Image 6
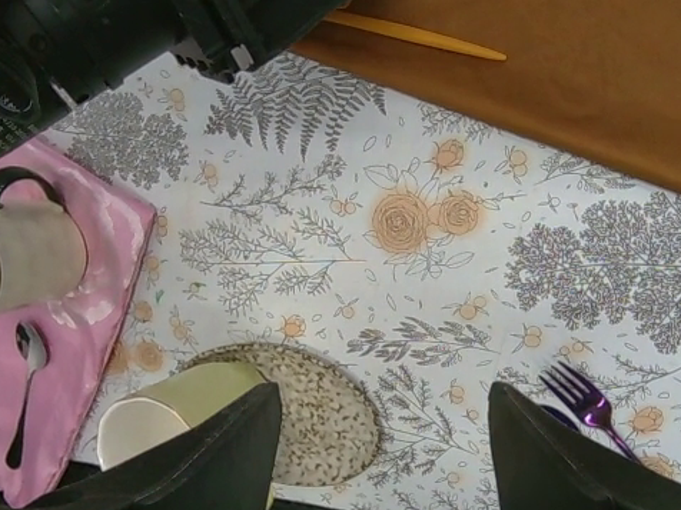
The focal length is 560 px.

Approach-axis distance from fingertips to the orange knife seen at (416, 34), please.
28.6cm
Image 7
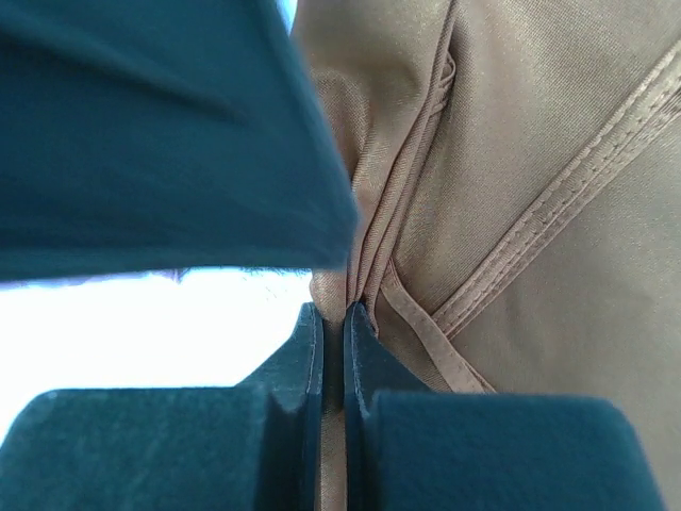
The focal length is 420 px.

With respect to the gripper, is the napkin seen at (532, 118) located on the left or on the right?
right
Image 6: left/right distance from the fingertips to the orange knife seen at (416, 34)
right: 1.8cm
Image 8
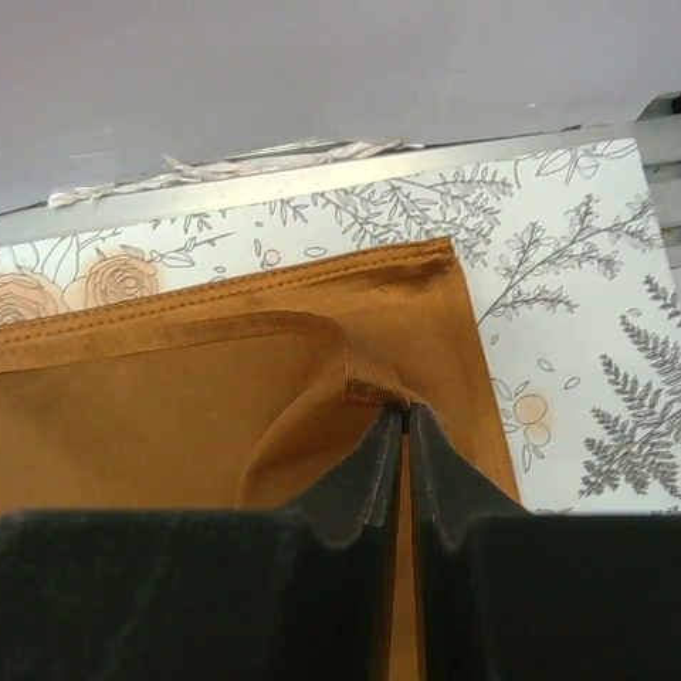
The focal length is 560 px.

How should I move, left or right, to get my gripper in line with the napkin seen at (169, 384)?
left
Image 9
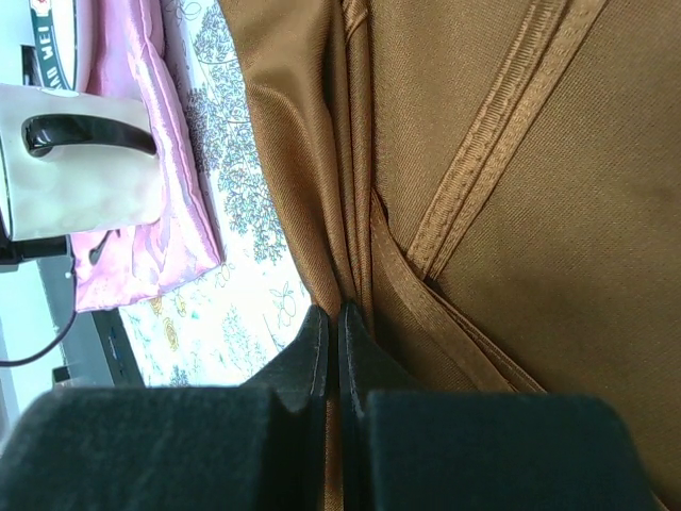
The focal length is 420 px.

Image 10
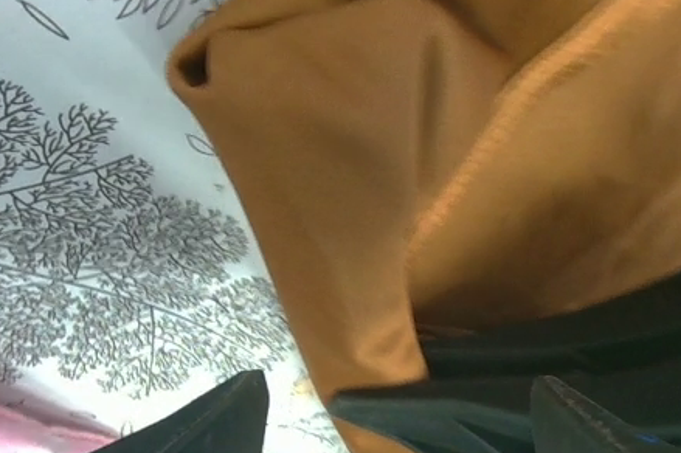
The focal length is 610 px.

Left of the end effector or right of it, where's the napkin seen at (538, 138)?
right
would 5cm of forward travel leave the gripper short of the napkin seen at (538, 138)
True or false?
true
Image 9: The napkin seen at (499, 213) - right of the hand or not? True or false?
true
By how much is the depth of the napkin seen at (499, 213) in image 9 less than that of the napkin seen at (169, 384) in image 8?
9.1cm
